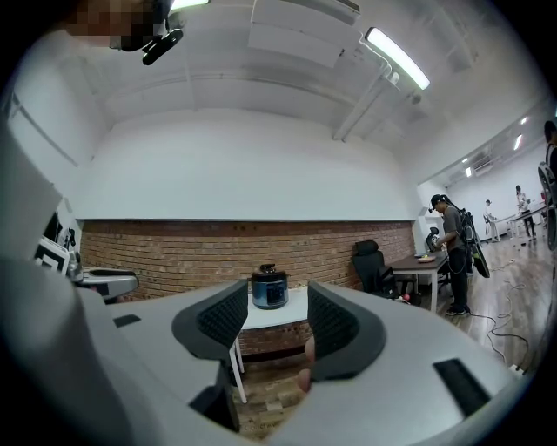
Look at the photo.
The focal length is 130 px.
Please report the distance between the lens and the spot at pixel (379, 287). No need to be exact.
1.1 metres.
Answer this for the image: the spot at pixel (282, 319) closer to the camera than the cooker at (268, 290)? (Y/N)
Y.
what is distance of the spot at pixel (324, 126) to the camera
No need to be exact.
1.9 metres.
